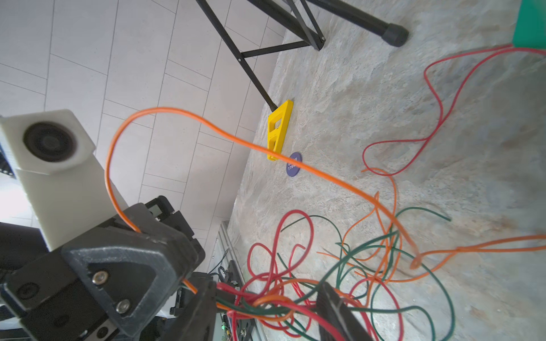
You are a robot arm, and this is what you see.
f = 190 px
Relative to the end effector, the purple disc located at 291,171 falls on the right.
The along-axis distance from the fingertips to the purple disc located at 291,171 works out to 31 centimeters.
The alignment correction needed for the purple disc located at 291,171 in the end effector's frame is 5 centimeters right and 8 centimeters down.
